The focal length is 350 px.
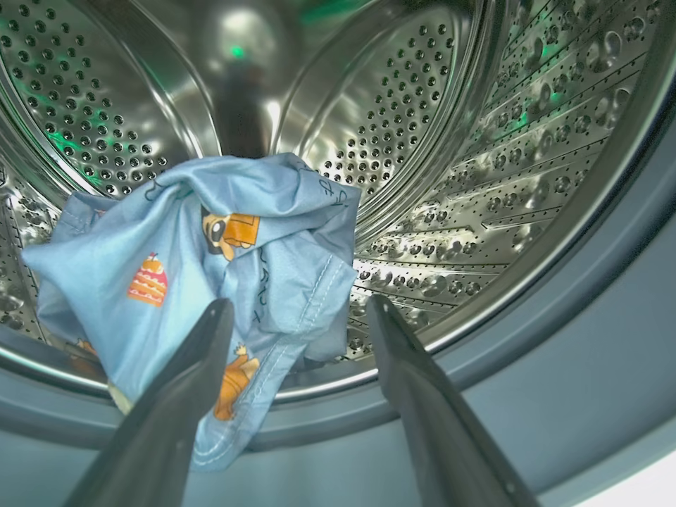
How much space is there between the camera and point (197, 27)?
286 mm

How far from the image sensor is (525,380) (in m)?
0.141

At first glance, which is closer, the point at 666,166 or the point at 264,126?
the point at 666,166

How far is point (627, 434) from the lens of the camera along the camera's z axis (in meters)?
0.112

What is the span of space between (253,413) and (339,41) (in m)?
0.335

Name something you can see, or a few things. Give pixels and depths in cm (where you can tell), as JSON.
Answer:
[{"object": "grey gasket", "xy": [670, 337], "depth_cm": 11.4}, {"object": "drum", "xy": [479, 140]}, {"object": "light blue garment", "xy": [191, 282], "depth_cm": 12.3}]

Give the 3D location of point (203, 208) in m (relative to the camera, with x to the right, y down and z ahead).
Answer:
(-0.052, -0.017, 0.129)

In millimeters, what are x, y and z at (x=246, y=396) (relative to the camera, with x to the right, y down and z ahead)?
(-39, 62, 146)

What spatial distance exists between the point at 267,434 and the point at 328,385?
0.036 metres

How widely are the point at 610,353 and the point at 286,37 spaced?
334 mm

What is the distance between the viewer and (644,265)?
0.128 meters

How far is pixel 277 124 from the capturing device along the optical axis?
1.164 ft

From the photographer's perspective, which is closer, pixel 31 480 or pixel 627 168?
pixel 31 480

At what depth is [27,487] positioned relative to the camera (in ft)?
0.318

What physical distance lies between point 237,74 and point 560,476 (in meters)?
0.358

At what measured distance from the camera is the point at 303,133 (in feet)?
1.227

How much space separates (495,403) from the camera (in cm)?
14.3

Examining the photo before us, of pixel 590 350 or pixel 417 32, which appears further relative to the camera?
pixel 417 32
